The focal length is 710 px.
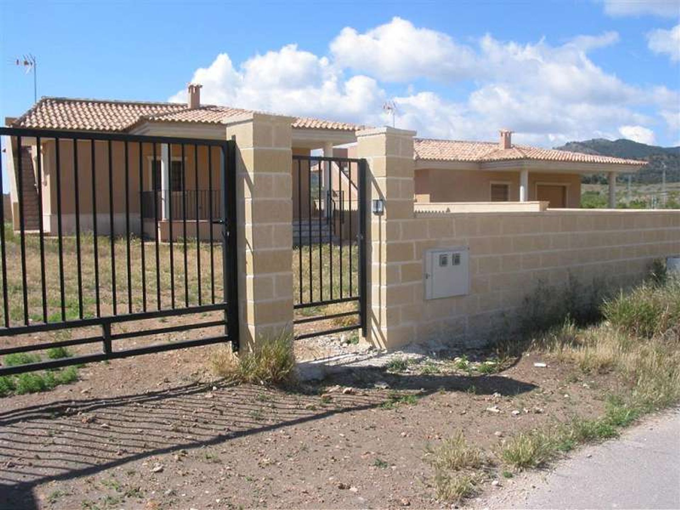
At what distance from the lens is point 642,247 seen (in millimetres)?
11836

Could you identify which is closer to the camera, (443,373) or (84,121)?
(443,373)

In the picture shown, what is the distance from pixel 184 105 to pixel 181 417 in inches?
926

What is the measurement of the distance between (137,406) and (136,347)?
150 centimetres

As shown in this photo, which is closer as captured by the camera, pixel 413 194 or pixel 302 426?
pixel 302 426

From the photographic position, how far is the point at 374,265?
776 centimetres

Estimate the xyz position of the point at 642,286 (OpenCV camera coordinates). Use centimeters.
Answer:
(422, 44, 985)

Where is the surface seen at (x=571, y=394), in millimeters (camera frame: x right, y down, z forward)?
(2072, 1243, 6324)

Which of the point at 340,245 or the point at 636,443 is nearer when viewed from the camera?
the point at 636,443

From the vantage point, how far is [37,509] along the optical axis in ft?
12.4

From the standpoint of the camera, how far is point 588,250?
10.5 m

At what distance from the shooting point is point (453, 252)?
8336 millimetres

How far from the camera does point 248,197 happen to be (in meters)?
6.30

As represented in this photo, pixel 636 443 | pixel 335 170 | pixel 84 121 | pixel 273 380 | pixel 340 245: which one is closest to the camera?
pixel 636 443

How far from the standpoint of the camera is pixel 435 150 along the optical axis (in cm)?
3306

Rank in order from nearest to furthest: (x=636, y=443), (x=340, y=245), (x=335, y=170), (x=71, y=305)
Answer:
(x=636, y=443)
(x=340, y=245)
(x=71, y=305)
(x=335, y=170)

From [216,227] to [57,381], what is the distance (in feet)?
47.0

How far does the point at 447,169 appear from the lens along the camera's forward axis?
3167cm

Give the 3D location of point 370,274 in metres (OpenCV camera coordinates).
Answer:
(0.34, 0.22, 7.79)

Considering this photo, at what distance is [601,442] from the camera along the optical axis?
5156mm

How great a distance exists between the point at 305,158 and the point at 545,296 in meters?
4.27

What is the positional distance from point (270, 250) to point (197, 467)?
244 cm

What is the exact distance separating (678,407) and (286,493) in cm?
373
